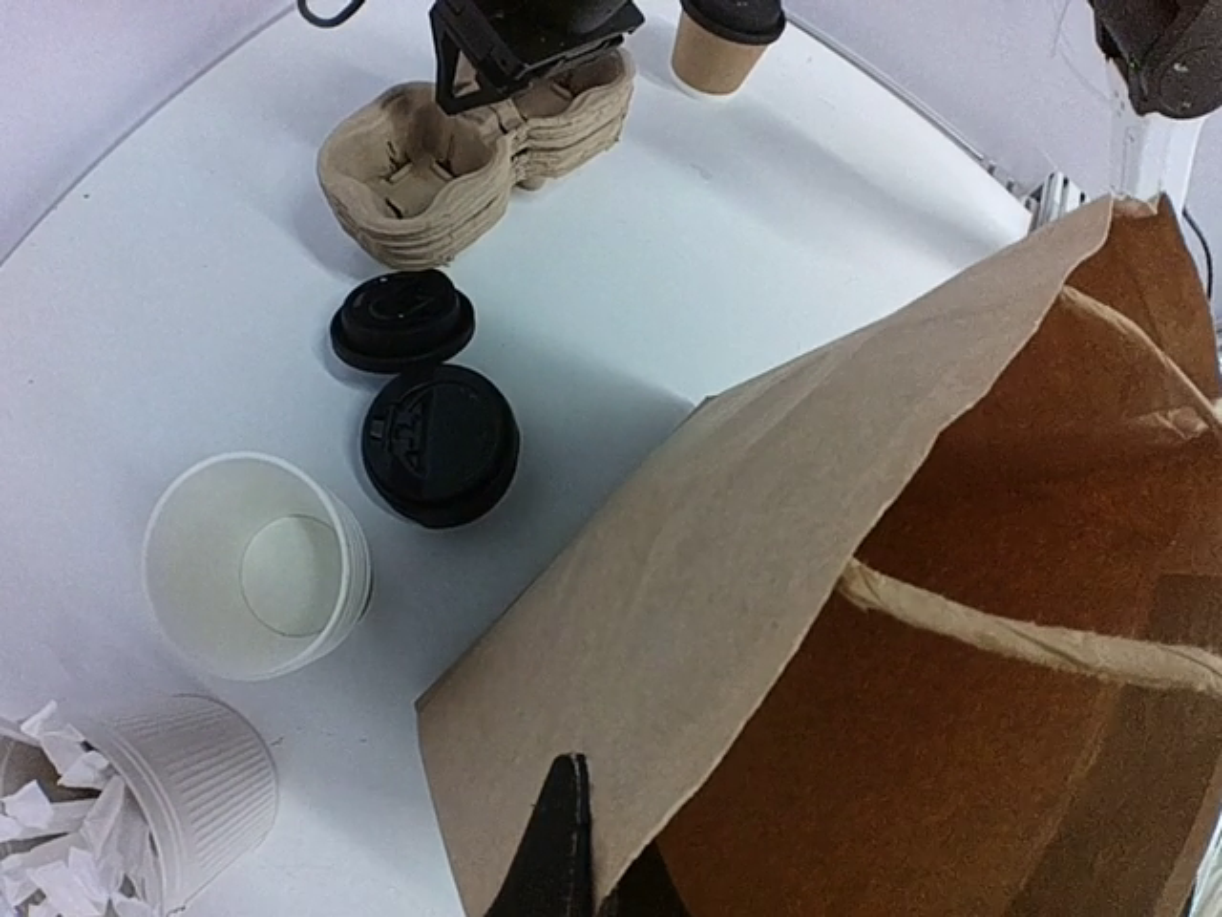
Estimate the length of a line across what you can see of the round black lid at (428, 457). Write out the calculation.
Real span ≈ 8.6 cm
Opposite edges: (387, 499), (496, 389)
Apparent span = sqrt((496 - 387)^2 + (499 - 389)^2) = 155 px
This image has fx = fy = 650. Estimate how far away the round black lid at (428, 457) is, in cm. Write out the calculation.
Depth = focal length * real span / apparent span = 650 * 8.6 / 155 = 36.1 cm
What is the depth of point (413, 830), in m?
0.325
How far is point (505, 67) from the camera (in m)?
0.278
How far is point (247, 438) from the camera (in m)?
0.369
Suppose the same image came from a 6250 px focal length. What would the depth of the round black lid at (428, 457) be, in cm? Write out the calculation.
Depth = focal length * real span / apparent span = 6250 * 8.6 / 155 = 346.8 cm
